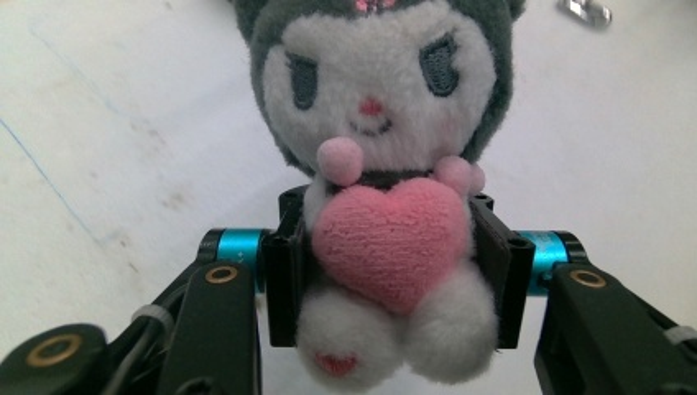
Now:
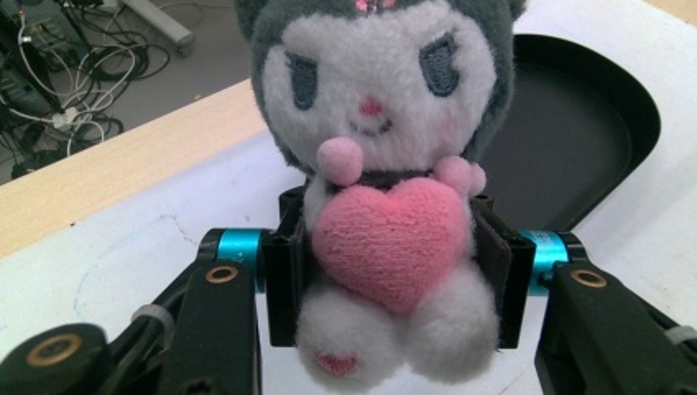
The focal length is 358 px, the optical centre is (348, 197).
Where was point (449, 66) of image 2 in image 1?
moved
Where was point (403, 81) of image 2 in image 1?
moved
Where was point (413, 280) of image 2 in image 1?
moved
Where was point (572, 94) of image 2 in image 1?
out of view
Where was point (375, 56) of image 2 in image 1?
moved
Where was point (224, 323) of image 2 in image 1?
on the gripper
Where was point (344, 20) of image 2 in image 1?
moved
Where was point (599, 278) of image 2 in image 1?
on the gripper
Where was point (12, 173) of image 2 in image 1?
out of view
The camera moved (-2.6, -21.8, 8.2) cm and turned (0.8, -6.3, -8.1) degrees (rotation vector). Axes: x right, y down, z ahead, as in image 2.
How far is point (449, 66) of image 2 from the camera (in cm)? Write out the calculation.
In image 1: it moved, so can't triangulate
Depth by eye ≈ 6.5 cm
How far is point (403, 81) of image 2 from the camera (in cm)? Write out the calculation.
In image 1: it moved, so can't triangulate
Depth by eye ≈ 6.3 cm
